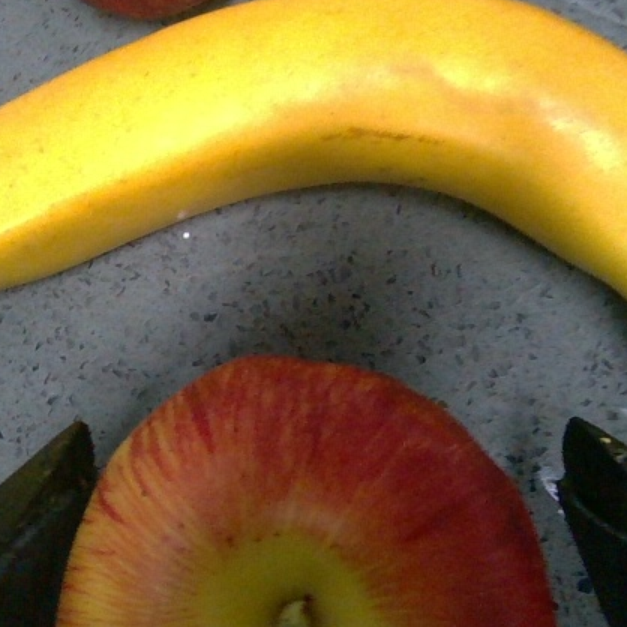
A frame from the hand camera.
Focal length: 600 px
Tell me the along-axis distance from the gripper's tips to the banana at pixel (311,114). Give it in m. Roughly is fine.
Approximately 0.04 meters
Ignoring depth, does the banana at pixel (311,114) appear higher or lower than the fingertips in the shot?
Higher
